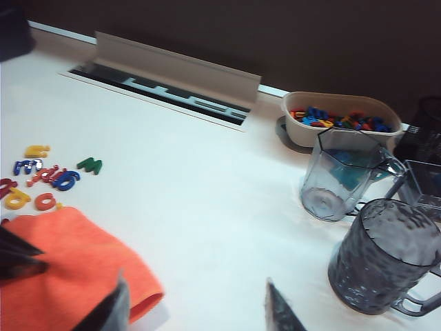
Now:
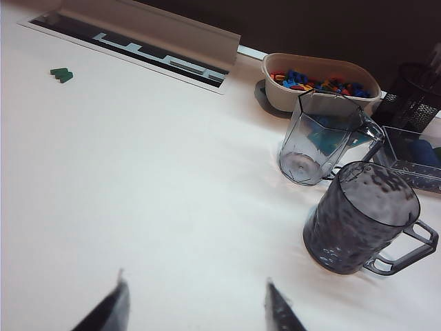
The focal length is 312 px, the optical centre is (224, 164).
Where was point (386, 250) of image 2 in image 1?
[415, 289]
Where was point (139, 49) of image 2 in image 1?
[165, 91]
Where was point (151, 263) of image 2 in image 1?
[176, 300]
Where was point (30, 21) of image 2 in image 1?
[69, 71]
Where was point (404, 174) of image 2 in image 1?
[431, 208]
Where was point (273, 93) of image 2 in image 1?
[294, 130]
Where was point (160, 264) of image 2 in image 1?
[185, 302]
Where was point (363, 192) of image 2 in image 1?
[387, 229]
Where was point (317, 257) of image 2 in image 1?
[342, 296]
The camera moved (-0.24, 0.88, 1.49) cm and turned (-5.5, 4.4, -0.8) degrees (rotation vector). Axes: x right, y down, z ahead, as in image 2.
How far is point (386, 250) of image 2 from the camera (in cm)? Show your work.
Match in image 1: (415, 289)
Lens distortion: small
Corrected for the turn = (415, 289) rotated by (5.5, -4.4, 0.8) degrees = (377, 253)
Disparity in x = 377 − 386 = -9 px, too small to triangulate
Estimated depth ≈ 36.3 cm
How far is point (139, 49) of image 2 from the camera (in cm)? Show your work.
Match in image 1: (165, 91)
Lens distortion: small
Corrected for the turn = (165, 91) rotated by (5.5, -4.4, 0.8) degrees = (139, 56)
Disparity in y = 56 − 49 = 7 px, too small to triangulate
Estimated depth ≈ 57.7 cm
